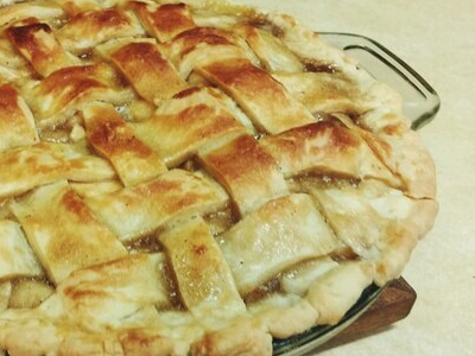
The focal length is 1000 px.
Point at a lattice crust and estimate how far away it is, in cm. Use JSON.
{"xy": [112, 178], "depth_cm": 38.6}
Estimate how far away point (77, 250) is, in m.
0.359
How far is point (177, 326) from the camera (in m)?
0.347
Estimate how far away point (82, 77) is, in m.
0.420
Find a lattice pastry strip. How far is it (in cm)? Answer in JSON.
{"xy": [29, 170], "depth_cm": 38.3}
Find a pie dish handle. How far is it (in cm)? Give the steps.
Pixel: (391, 75)
Endpoints: (320, 32), (436, 113)
Apparent size = √((436 - 320)² + (113 - 32)²) = 141 px
Real size ≈ 6.5 cm
Depth = focal length · real size / apparent size = 1000 · 6.5 / 141 = 46.1 cm
